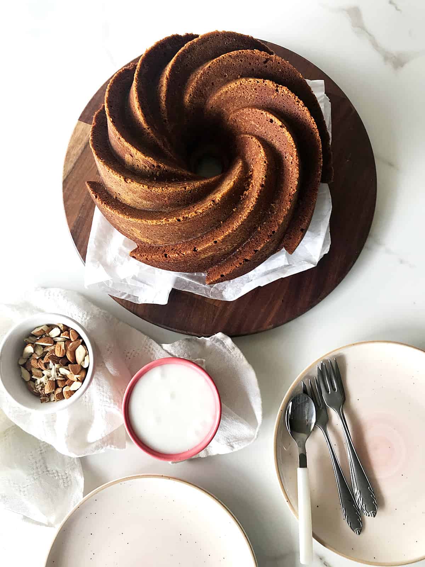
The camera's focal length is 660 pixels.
### How long is the silver fork near x=356, y=466 at its longest point?
[A] 15.4 centimeters [B] 10.2 centimeters [C] 23.3 centimeters [D] 35.3 centimeters
A

### Tell me the width of the pink rimmed bowl near x=196, y=447 in the real world.
[A] 18.3 centimeters [B] 35.7 centimeters [C] 9.3 centimeters [D] 69.7 centimeters
C

### Check whether the bundt cake measures more than 40 centimeters from side to side.
[A] No [B] Yes
A

